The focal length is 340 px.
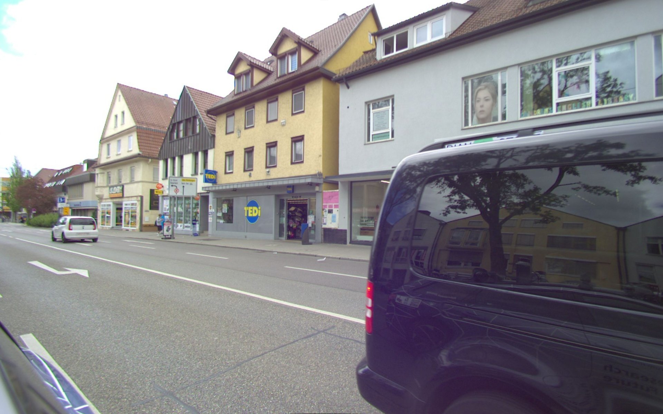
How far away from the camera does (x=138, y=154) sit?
32313mm

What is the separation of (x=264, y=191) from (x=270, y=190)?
0.56 meters

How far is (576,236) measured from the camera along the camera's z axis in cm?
255

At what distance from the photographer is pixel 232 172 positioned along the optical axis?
23.1m

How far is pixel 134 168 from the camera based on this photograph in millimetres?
34202

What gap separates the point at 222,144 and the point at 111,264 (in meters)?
15.3

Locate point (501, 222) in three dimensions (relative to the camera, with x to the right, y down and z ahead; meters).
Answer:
(0.77, 0.07, 1.50)

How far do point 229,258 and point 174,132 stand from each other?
21159mm

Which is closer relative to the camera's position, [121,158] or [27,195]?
[121,158]

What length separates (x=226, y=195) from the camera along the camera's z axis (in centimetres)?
2340

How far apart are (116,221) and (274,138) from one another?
2771 centimetres

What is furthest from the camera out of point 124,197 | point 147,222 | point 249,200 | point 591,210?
point 124,197

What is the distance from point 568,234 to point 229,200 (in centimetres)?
2374

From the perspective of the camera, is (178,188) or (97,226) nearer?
(97,226)

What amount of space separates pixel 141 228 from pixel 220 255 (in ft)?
77.3

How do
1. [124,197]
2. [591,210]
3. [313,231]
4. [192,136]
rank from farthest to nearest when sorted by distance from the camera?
[124,197], [192,136], [313,231], [591,210]

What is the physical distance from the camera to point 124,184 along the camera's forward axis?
117 feet

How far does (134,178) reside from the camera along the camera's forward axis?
34.0 metres

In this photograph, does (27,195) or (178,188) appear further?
(27,195)

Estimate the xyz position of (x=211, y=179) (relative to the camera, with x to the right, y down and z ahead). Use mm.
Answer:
(-8027, -1815, 24017)

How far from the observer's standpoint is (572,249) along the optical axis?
7.98 ft

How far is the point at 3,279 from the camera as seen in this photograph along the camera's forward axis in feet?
26.4

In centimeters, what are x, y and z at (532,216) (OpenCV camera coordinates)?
(88, 5, 147)
